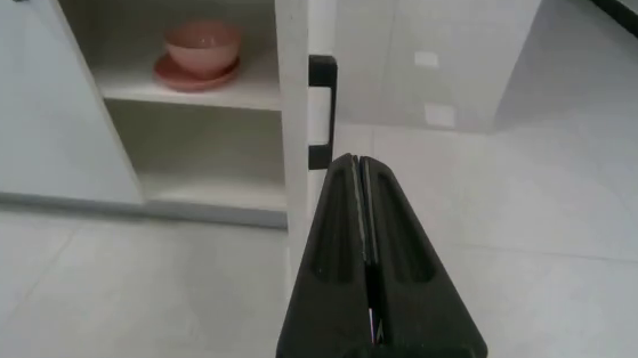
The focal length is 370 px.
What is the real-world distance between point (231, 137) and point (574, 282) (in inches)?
39.66

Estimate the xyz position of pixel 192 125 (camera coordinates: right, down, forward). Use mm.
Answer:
(-390, -162, 1144)

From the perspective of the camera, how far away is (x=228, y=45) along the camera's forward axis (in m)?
0.734

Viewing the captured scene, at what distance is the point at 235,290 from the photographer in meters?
0.891

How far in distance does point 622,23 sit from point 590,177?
5.175 ft

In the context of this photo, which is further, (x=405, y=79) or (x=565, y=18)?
(x=565, y=18)

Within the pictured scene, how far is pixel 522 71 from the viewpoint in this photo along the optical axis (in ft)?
5.532

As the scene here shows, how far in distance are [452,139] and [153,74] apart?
986 mm

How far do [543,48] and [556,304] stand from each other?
1.521m

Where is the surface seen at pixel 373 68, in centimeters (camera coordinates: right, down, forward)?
(18.4, -37.5, 126.0)

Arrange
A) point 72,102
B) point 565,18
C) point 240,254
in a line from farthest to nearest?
point 565,18 > point 240,254 > point 72,102

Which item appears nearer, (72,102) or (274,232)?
(72,102)

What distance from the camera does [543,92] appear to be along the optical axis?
1.567m

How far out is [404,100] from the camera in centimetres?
133.5

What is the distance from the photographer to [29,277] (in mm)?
908

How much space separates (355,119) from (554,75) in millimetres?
1017

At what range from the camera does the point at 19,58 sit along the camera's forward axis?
2.164ft

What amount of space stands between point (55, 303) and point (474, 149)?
1281 mm

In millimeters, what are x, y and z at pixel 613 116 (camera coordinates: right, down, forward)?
(1181, -250, 1445)

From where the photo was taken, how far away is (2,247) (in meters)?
0.972

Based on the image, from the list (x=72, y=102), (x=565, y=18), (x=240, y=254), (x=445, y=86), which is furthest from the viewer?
(x=565, y=18)

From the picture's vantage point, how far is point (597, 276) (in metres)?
0.926
